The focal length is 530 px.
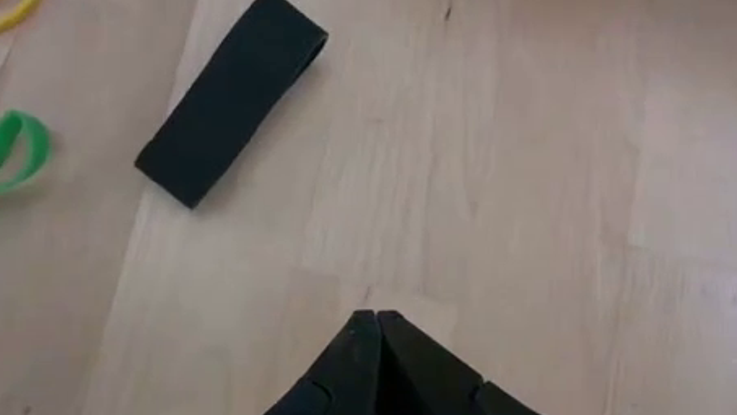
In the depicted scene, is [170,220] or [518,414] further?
[170,220]

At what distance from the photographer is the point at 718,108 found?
170 millimetres

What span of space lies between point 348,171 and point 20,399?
0.341ft

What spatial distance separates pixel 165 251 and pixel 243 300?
0.97 inches

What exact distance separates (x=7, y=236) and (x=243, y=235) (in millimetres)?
62

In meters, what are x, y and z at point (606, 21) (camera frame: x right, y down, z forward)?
(0.072, -0.056, 0.171)

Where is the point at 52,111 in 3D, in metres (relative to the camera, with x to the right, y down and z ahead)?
(-0.087, -0.027, 0.140)

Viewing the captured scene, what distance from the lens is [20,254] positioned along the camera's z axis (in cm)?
13.0

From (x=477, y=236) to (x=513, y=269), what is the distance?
0.043ft

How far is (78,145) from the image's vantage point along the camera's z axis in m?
0.138

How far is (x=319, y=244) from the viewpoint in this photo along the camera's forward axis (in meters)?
0.142

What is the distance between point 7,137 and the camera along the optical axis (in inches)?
5.31

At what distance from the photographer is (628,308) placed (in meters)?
0.151

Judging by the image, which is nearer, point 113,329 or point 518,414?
point 518,414

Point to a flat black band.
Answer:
[231,98]

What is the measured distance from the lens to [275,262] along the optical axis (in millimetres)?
139

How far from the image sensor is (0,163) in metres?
0.134
